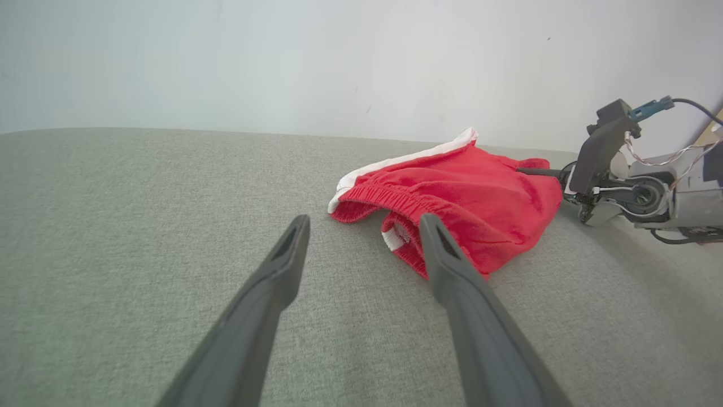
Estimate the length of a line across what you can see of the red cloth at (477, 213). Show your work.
Physical size ~ 13.1 cm
Edge pixels: (393, 158), (529, 248)
Size in the image = sqrt((529 - 393)**2 + (248 - 158)**2) = 163 px
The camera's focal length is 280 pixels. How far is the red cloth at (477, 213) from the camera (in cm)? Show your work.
Distance = focal length * physical size / size in the image = 280 * 13.1 / 163 = 22.5 cm
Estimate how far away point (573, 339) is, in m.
0.179
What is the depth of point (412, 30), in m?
0.478
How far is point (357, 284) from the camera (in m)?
0.180
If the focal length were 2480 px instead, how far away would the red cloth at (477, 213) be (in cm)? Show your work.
Distance = focal length * physical size / size in the image = 2480 * 13.1 / 163 = 199.3 cm
